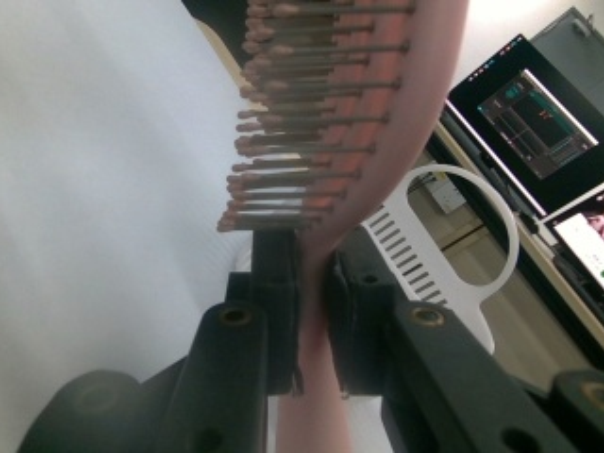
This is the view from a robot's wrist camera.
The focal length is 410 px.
[request] Looking at this photo, what's the depth of point (499,350)?
[reply] 54 inches
[request] Range to point (333,78)?
[reply] 3 inches
[request] Where along the depth axis is point (453,301), counting from the camera?
[reply] 10 inches
[request] More than 20 inches between the camera and point (227,265)?
[reply] No
